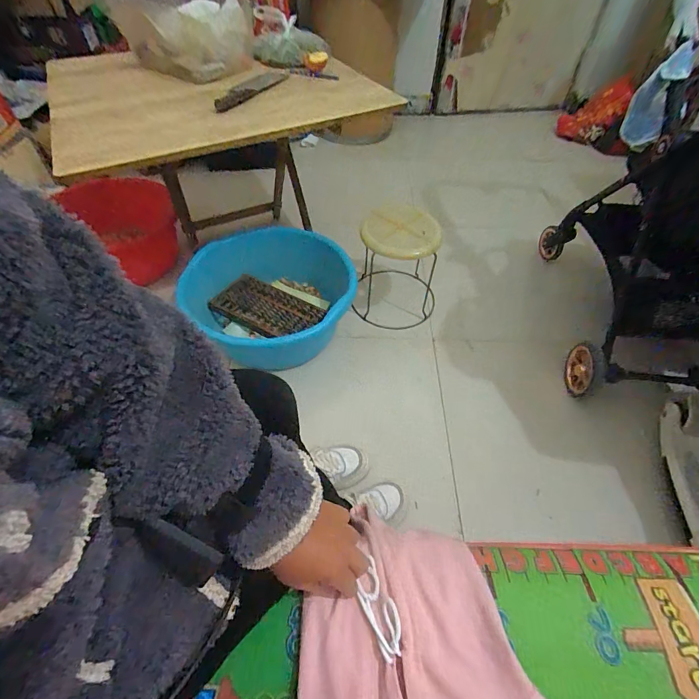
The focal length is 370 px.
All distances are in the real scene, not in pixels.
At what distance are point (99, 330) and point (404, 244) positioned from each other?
91.5 centimetres

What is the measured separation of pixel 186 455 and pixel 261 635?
240 millimetres

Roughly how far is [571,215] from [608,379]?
0.554 metres

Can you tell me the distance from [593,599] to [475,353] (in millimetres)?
794

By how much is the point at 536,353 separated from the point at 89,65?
1473 mm

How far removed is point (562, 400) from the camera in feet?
3.271

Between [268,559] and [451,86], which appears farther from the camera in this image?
[451,86]

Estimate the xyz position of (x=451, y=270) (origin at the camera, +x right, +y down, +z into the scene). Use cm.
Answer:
(35.9, -27.5, 131.1)

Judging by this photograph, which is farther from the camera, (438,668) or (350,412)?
(350,412)

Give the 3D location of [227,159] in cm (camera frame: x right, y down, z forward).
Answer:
(-54.3, -84.3, 166.0)

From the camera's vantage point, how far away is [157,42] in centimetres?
88.9

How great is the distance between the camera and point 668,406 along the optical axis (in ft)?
2.937

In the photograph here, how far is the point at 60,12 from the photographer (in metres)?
1.238

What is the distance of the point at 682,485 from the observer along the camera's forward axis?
0.838 metres

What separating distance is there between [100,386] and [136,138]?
870 mm

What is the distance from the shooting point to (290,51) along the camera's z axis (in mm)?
955

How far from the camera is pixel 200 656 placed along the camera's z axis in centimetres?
28.6

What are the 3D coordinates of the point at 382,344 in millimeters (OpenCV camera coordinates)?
(100, -15, 1118)

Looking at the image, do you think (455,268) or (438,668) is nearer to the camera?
(438,668)

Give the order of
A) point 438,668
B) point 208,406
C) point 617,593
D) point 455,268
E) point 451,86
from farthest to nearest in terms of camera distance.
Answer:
point 451,86 > point 455,268 > point 617,593 > point 438,668 > point 208,406

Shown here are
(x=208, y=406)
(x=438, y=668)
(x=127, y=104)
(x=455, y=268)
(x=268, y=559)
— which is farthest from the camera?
(x=455, y=268)

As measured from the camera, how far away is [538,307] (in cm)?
116.3

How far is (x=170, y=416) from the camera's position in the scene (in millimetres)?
259
